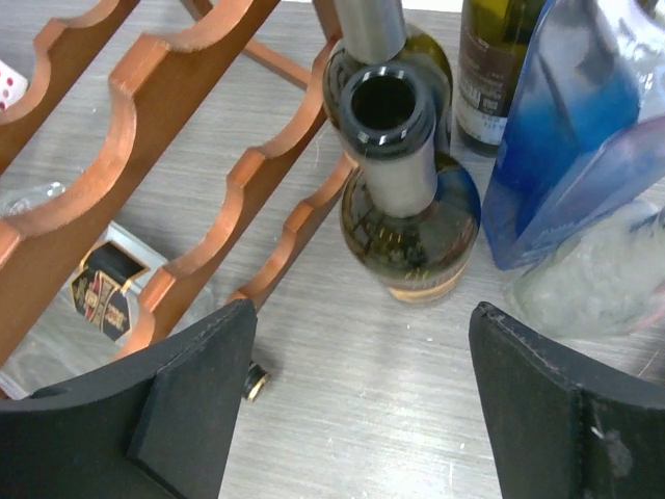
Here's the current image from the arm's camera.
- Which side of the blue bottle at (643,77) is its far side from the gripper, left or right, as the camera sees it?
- right
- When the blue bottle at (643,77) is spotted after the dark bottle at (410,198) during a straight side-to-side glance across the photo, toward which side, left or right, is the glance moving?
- right
